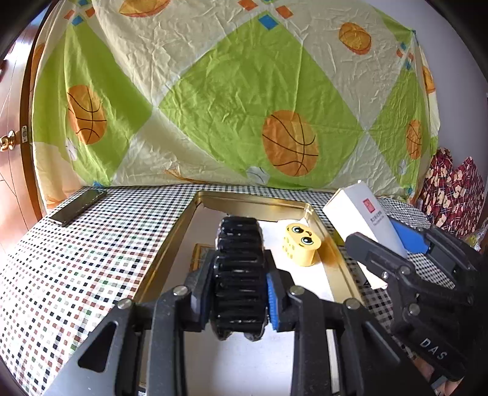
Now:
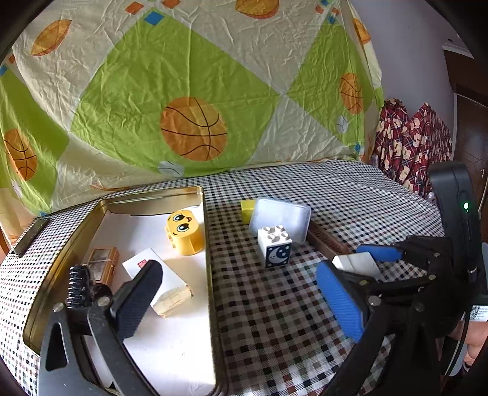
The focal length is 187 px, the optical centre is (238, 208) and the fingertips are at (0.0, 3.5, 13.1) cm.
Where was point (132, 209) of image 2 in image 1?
[228, 208]
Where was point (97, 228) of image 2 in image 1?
[191, 220]
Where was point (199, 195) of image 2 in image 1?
[305, 211]
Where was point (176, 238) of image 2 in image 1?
[302, 249]
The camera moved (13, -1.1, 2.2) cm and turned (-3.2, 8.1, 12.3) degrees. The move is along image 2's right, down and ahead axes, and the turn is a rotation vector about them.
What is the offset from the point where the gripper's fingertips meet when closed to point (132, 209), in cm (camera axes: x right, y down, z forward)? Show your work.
In image 1: (228, 208)
Lens distortion: too large to triangulate
Estimated depth ≈ 30.0 cm
Right of the camera ≈ -19.3 cm
Down from the camera ≈ 0.2 cm
Offset = (right, down, depth) - fingertips = (-19.3, 0.2, 30.0) - (0.0, 3.5, 13.1) = (-19.3, -3.3, 16.9) cm
Would the fingertips close on that exact spot? no
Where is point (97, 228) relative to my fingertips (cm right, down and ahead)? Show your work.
In image 1: (191, 220)
Lens distortion: too large to triangulate
Estimated depth ≈ 24.9 cm
Right of the camera ≈ -23.9 cm
Down from the camera ≈ 3.5 cm
Offset = (right, down, depth) - fingertips = (-23.9, 3.5, 24.9) - (0.0, 3.5, 13.1) = (-23.9, 0.0, 11.8) cm
Would the fingertips close on that exact spot? no
